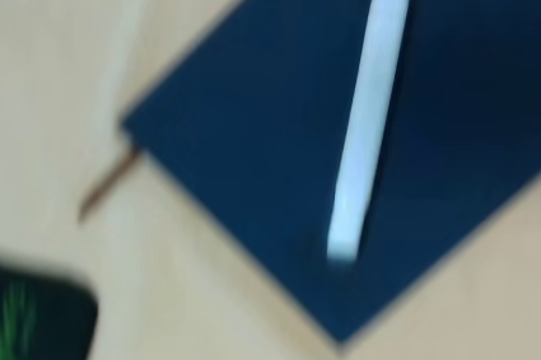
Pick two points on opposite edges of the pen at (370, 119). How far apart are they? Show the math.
Real size ≈ 1.6 cm
Opposite edges: (349, 115), (384, 122)
Size in pixels = √((384 − 349)² + (122 − 115)²) = 36 px
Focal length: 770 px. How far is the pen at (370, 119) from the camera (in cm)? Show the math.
Depth = focal length × real size / size in pixels = 770 × 1.6 / 36 = 34.2 cm
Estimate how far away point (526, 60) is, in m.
0.346
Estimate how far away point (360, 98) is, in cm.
35.0
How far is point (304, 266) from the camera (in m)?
0.367
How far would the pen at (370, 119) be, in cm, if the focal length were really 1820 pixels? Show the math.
Depth = focal length × real size / size in pixels = 1820 × 1.6 / 36 = 80.9 cm
